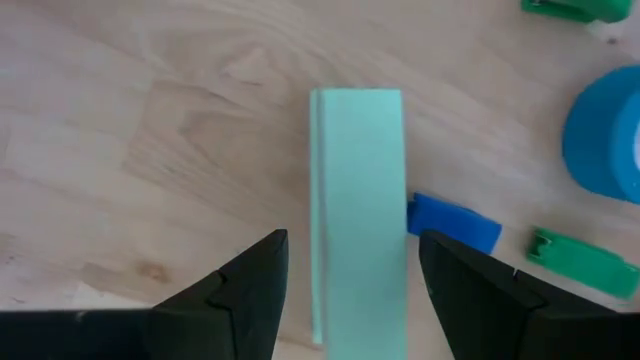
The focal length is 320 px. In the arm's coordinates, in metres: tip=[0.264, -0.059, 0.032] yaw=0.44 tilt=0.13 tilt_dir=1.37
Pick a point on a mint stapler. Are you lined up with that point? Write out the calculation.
Mint stapler: at (357, 209)
Going straight down, the gripper lands at: (352, 237)
Gap right in the picture ≈ 0.002 m
Gap up in the picture ≈ 0.010 m
Picture right, in the arm's axes = (cos(yaw), sin(yaw)) = (cos(0.44), sin(0.44)) = (0.905, 0.426)
Picture up, in the arm's axes = (-sin(yaw), cos(yaw)) = (-0.426, 0.905)
Move = gap right × picture right + gap up × picture up = 0.002 × (0.905, 0.426) + 0.010 × (-0.426, 0.905) = (-0.002, 0.010) m
Goal = tip + move = (0.264, -0.059) + (-0.002, 0.010) = (0.262, -0.049) m
Length of the move = √((-0.002)² + 0.010²) = 0.010 m
Lined up (within 0.02 m)? 0.010 < 0.02, so yes
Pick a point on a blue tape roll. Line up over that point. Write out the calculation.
Blue tape roll: at (605, 135)
Going straight down, the gripper lands at: (352, 237)
Gap right in the picture ≈ 0.111 m
Gap up in the picture ≈ 0.032 m
Picture right, in the arm's axes = (cos(yaw), sin(yaw)) = (cos(0.44), sin(0.44)) = (0.905, 0.426)
Picture up, in the arm's axes = (-sin(yaw), cos(yaw)) = (-0.426, 0.905)
Move = gap right × picture right + gap up × picture up = 0.111 × (0.905, 0.426) + 0.032 × (-0.426, 0.905) = (0.087, 0.076) m
Goal = tip + move = (0.264, -0.059) + (0.087, 0.076) = (0.351, 0.017) m
Length of the move = √(0.087² + 0.076²) = 0.116 m
Already lined up (within 0.02 m)? 0.116 ≥ 0.02, so no
